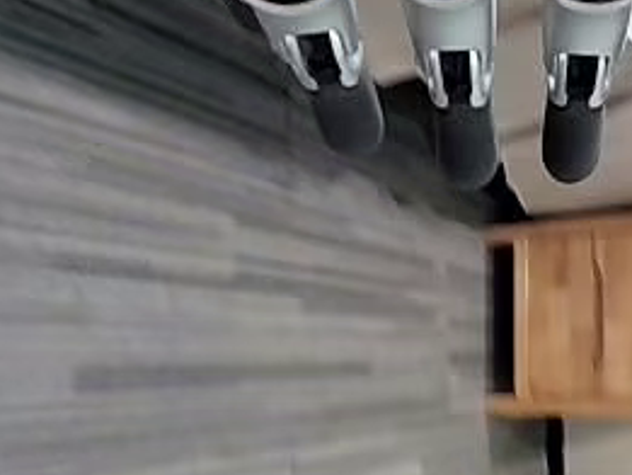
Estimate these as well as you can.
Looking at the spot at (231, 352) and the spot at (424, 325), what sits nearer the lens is the spot at (231, 352).
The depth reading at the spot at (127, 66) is 91.6 cm.
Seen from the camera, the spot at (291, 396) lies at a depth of 105.0 cm.
